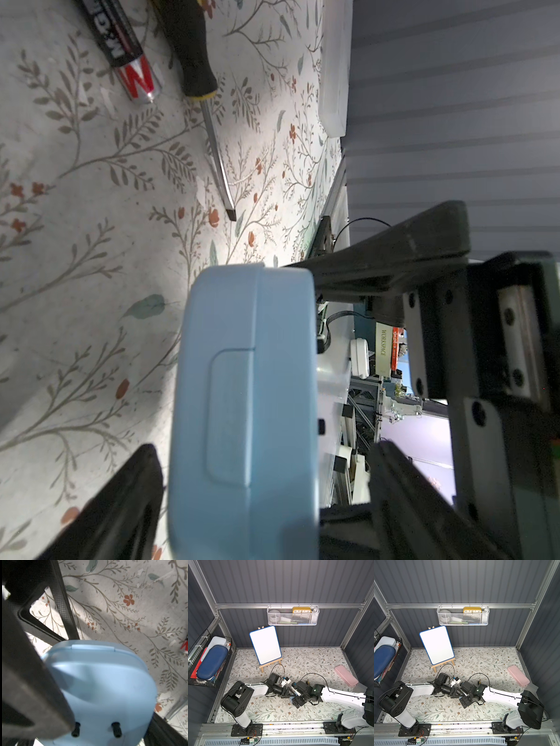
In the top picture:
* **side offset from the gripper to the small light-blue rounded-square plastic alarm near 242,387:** left by 0.2 inches
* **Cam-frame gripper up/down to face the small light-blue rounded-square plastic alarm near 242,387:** up
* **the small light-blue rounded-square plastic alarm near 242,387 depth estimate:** 2.9 inches
